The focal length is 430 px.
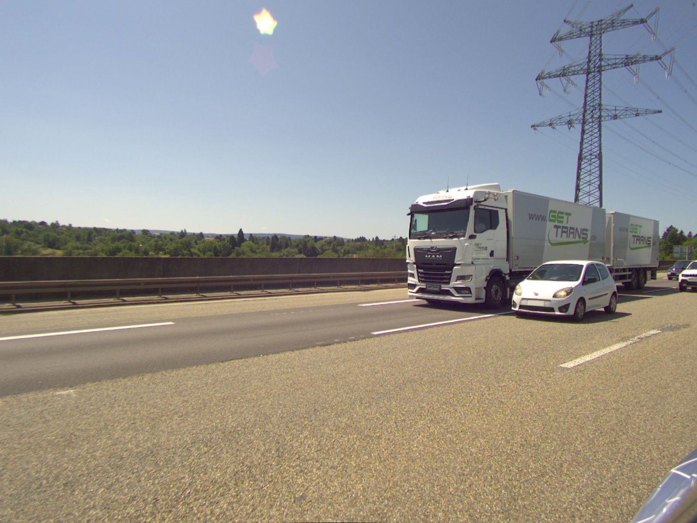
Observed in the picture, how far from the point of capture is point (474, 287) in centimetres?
1241

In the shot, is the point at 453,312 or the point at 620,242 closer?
the point at 453,312

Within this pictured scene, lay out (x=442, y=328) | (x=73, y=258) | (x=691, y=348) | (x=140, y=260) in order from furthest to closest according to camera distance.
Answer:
1. (x=140, y=260)
2. (x=73, y=258)
3. (x=442, y=328)
4. (x=691, y=348)

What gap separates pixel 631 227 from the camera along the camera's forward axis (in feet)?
68.6

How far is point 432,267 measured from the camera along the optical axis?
13.4m

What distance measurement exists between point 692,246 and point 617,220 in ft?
204

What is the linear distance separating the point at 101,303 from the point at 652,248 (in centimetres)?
2581

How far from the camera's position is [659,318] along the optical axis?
1102cm

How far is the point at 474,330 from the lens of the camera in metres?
9.13

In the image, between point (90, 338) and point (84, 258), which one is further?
point (84, 258)

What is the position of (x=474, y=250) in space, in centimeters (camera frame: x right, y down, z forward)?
(357, -29, 1240)

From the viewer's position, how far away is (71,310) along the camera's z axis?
1180 centimetres

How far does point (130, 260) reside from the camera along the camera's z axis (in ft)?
48.2

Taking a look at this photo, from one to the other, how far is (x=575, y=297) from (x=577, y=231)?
24.3 ft

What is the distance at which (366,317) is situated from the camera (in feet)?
35.6

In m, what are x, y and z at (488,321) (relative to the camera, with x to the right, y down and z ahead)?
(3.35, 1.38, 10.42)

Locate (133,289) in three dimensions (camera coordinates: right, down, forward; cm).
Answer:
(-742, 92, 1478)

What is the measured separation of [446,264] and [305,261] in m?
8.27

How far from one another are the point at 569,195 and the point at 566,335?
9.04 meters

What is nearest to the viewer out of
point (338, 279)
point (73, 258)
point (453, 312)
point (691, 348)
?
point (691, 348)

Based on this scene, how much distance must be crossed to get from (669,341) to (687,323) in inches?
122

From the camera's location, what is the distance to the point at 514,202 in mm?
13766
